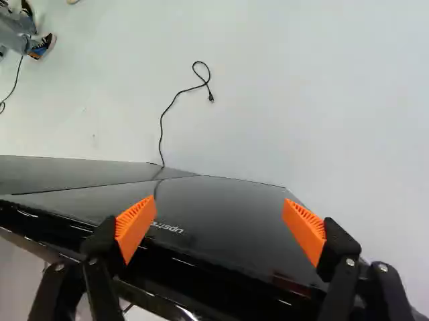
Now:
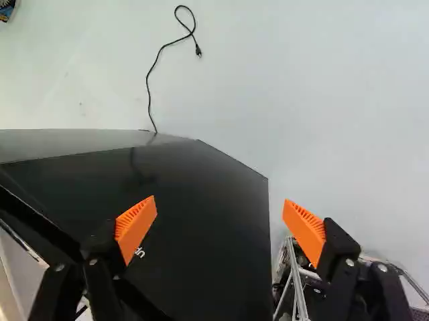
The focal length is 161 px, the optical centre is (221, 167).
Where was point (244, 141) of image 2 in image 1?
[251, 179]
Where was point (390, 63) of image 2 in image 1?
[386, 114]
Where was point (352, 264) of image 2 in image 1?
on the gripper
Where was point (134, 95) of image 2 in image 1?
[147, 131]
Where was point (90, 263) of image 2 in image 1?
on the gripper
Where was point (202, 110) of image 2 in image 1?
[210, 147]
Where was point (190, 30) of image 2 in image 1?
[205, 80]
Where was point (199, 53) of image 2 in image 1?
[212, 99]
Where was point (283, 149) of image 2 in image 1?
[291, 189]
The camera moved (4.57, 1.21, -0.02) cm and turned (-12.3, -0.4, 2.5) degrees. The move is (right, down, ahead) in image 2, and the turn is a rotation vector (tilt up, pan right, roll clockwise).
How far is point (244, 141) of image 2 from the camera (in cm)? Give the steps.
Match in image 1: (251, 179)
Lens distortion: small
With the camera's turn undone = (251, 179) rotated by (12.3, 0.4, -2.5) degrees = (252, 143)
Shift in x = 252 - 244 = 8 px, too small to triangulate
Depth by eye ~ 89.9 cm
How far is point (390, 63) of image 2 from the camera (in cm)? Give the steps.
Match in image 1: (386, 114)
Lens distortion: too large to triangulate
Depth by eye ~ 67.3 cm
